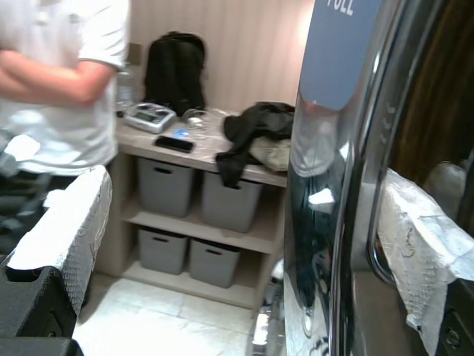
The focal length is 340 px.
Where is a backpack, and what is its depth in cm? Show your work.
Location: (174, 67)
Edge pixels: (174, 110), (175, 32)
Span in pixels = √((175 - 174)² + (110 - 32)²) = 78 px
True span ≈ 29.2 cm
Distance = focal length × true span / span in pixels = 340 × 29.2 / 78 = 127.3 cm
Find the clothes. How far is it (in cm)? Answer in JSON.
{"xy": [260, 128], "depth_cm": 121.0}
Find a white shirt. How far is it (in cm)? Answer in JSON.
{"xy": [49, 35], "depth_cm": 93.2}
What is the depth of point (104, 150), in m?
1.155
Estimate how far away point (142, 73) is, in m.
1.447
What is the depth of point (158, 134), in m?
1.289
